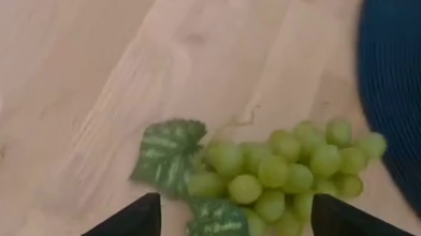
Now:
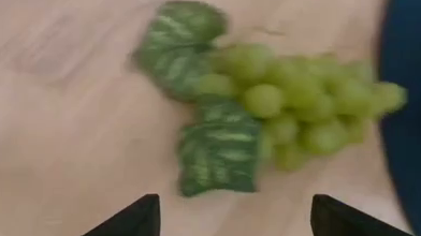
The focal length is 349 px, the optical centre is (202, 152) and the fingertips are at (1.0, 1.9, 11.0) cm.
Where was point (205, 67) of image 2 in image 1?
[195, 167]
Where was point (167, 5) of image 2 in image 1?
[148, 129]
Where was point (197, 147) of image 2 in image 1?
out of view
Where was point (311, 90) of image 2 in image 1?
[281, 169]
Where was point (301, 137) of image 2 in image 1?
[293, 208]
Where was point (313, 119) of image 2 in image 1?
[296, 190]
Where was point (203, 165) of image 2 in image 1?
out of view
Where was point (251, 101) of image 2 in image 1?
[233, 192]
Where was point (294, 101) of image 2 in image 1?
[271, 182]
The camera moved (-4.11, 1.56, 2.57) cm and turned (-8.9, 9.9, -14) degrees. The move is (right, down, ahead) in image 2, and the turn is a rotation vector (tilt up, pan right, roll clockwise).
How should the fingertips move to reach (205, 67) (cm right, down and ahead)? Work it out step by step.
In image 1: (195, 167)
Lens distortion: small
With the camera's turn undone = (195, 167) rotated by (8.9, -9.9, 14) degrees = (137, 103)
Shift in x = 137 - 205 = -68 px
Pixels from centre = 137 - 202 = -65 px
Depth = (focal length * move right - pixels from centre * move ahead) / shift = (349 * (-4.11) - (-65) * 2.57) / (-68) = (-1434.39 - (-167.05)) / (-68) = -1267.34 / (-68) = 18.6 cm
Right of the camera = (x - centre x) * depth / focal length = (205 - 202) * 18.6 / 349 = 0.2 cm
Down from the camera = (y - centre y) * depth / focal length = (67 - 152) * 18.6 / 349 = -4.5 cm
From the fingertips = (right, down, depth) - fingertips = (0.2, -4.5, 18.6) - (1.0, 1.9, 11.0) = (-0.8, -6.4, 7.6) cm
Would closing now pinch that exact spot? no
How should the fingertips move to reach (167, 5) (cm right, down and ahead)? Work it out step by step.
In image 1: (148, 129)
Lens distortion: small
With the camera's turn undone = (148, 129) rotated by (8.9, -9.9, 14) degrees = (97, 51)
Shift in x = 97 - 167 = -70 px
Pixels from centre = 97 - 202 = -105 px
Depth = (focal length * move right - pixels from centre * move ahead) / shift = (349 * (-4.11) - (-105) * 2.57) / (-70) = (-1434.39 - (-269.85)) / (-70) = -1164.54 / (-70) = 16.6 cm
Right of the camera = (x - centre x) * depth / focal length = (167 - 202) * 16.6 / 349 = -1.7 cm
Down from the camera = (y - centre y) * depth / focal length = (5 - 152) * 16.6 / 349 = -7.0 cm
From the fingertips = (right, down, depth) - fingertips = (-1.7, -7.0, 16.6) - (1.0, 1.9, 11.0) = (-2.7, -8.9, 5.6) cm
Would closing now pinch that exact spot? no
